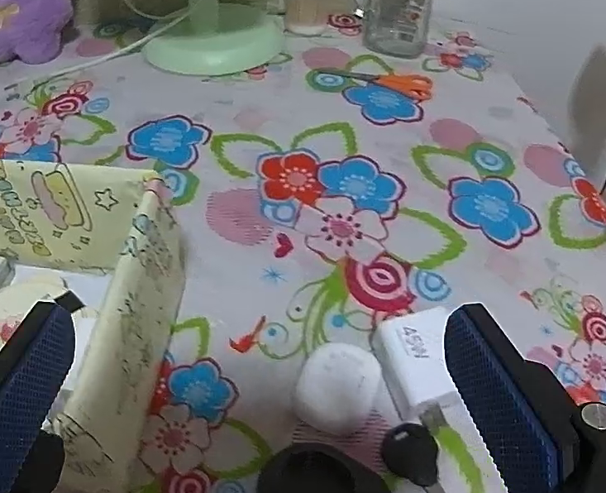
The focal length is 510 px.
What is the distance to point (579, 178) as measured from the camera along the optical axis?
432 mm

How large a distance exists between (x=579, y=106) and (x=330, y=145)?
0.657 meters

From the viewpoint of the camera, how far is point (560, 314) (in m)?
0.327

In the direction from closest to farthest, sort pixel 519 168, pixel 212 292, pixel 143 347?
1. pixel 143 347
2. pixel 212 292
3. pixel 519 168

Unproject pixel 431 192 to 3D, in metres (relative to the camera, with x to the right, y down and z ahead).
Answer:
(0.106, -0.042, 0.408)

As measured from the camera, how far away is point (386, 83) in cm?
52.5

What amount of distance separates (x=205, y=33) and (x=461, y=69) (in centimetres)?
30.9

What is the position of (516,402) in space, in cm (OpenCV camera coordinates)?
(3.8, 2.9, 8.4)

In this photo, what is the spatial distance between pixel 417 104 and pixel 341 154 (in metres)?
0.123

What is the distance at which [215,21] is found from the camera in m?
0.544

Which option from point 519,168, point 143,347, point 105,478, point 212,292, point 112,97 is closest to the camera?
point 105,478

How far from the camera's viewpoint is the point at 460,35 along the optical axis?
628 mm

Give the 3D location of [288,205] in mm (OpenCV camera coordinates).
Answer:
(-11, -31, 390)

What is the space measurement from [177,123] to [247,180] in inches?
4.28

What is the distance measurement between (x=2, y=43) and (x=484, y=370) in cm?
64.0

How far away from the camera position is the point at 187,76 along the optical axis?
519 mm

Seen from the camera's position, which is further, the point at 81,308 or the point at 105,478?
the point at 81,308

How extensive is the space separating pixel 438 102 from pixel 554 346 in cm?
29.2

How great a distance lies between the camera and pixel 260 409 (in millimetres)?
278

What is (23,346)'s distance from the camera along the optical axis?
0.295ft

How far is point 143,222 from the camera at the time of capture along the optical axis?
24.0cm

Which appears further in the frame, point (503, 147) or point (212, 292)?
point (503, 147)

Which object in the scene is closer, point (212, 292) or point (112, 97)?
point (212, 292)
